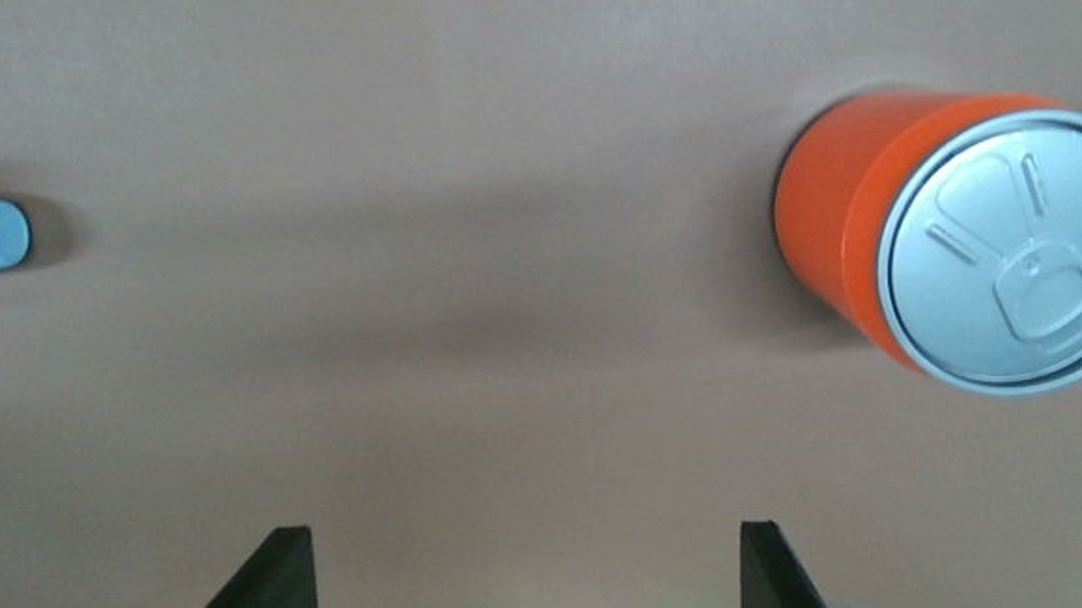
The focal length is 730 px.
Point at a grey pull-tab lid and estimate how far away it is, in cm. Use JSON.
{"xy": [1023, 247], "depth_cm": 40.4}
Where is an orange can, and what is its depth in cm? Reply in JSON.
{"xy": [980, 231], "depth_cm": 40.2}
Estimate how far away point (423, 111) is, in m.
0.582
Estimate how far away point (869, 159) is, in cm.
44.0
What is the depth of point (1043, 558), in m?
0.676
